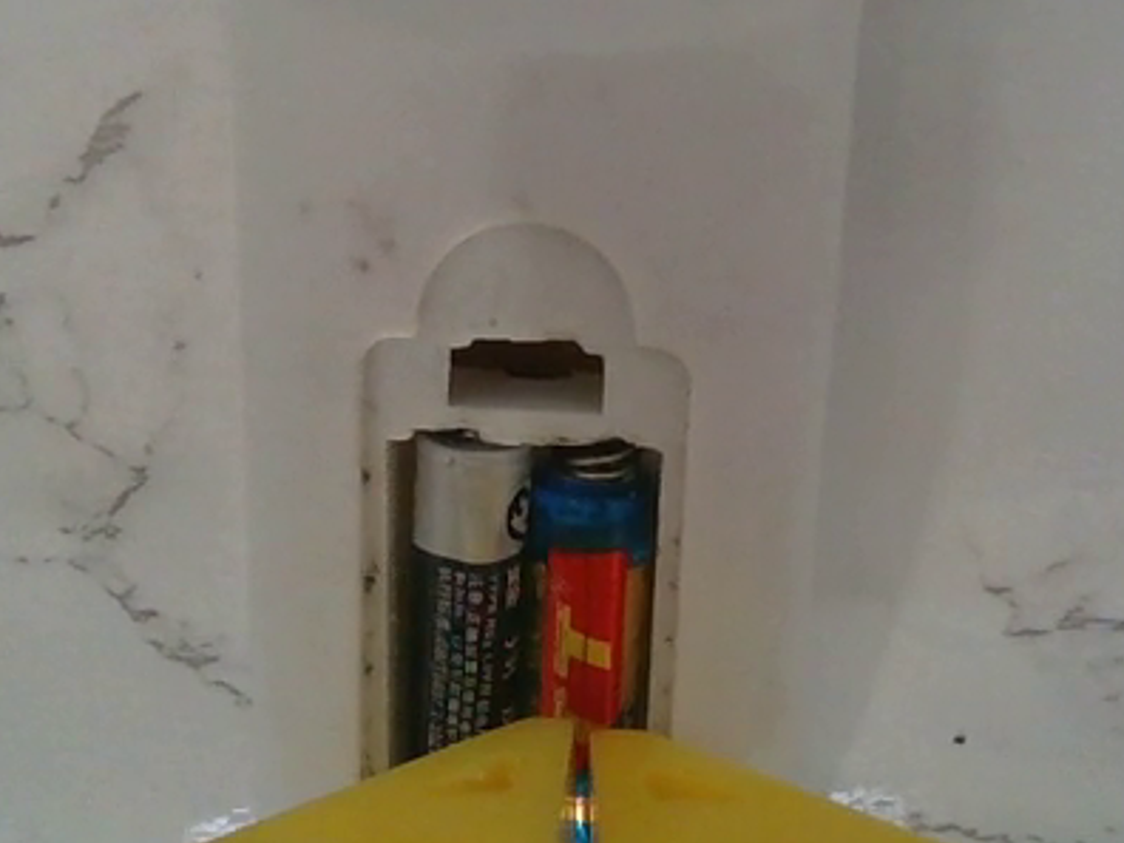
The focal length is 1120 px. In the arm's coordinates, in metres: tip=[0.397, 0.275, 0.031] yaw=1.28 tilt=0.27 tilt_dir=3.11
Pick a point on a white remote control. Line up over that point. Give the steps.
White remote control: at (546, 26)
Going straight down, the gripper lands at: (597, 673)
Gap right in the image ≈ -0.003 m
Gap up in the image ≈ 0.060 m
Image right, in the arm's axes = (cos(yaw), sin(yaw)) = (cos(1.28), sin(1.28)) = (0.287, 0.958)
Image up, in the arm's axes = (-sin(yaw), cos(yaw)) = (-0.958, 0.287)
Move = gap right × image right + gap up × image up = -0.003 × (0.287, 0.958) + 0.060 × (-0.958, 0.287) = (-0.058, 0.014) m
Target = tip + move = (0.397, 0.275) + (-0.058, 0.014) = (0.339, 0.289) m
Length of the move = √((-0.058)² + 0.014²) = 0.060 m
Already lined up (within 0.02 m)? 0.060 ≥ 0.02, so no
